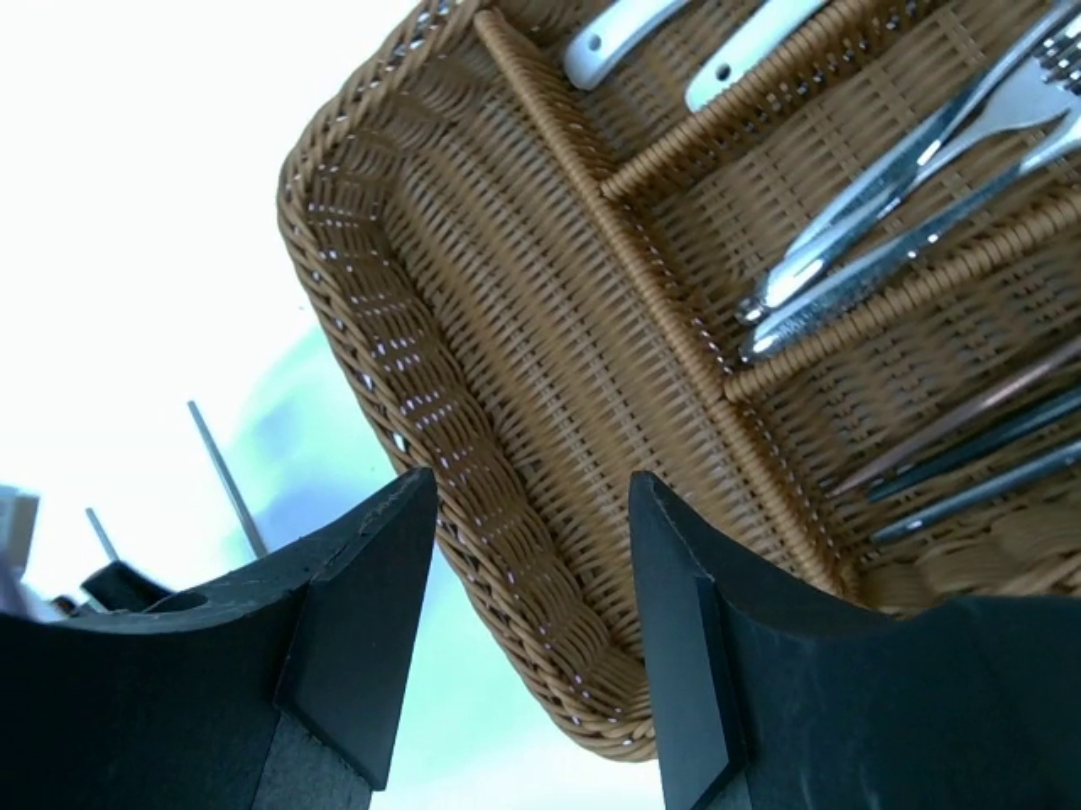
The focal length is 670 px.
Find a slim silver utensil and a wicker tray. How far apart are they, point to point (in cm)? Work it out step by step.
Slim silver utensil: at (933, 144), depth ≈ 23.3 cm
Wicker tray: at (527, 252), depth ≈ 30.5 cm
Difference across the image ≈ 14.9 cm
Depth difference = 30.5 − 23.3 = 7.2 cm
Total distance = √(difference across the image² + depth difference²) = √(14.9² + 7.2²) = 16.5 cm
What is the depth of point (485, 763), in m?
0.352
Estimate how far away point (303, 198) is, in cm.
28.6
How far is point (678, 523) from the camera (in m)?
0.107
